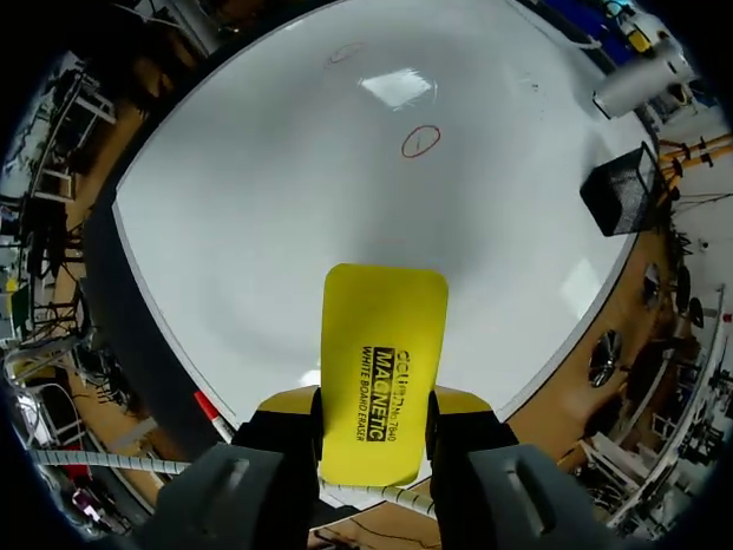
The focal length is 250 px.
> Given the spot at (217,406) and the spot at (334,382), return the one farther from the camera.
the spot at (217,406)
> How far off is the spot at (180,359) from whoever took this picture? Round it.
0.22 m
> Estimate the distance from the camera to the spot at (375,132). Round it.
0.21 m
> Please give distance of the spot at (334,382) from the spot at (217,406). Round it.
0.22 m
